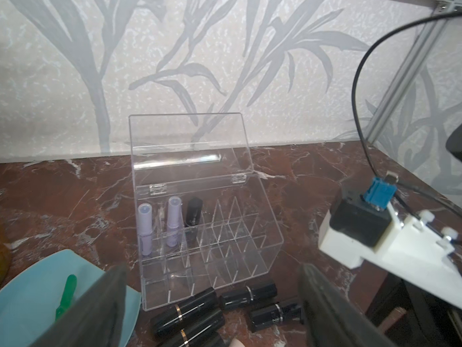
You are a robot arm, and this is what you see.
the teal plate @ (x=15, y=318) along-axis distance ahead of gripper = 7.4 centimetres
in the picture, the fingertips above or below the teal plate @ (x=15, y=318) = above
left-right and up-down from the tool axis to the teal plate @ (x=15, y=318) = left 20.8 centimetres; down 16.9 centimetres
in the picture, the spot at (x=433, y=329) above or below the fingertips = below
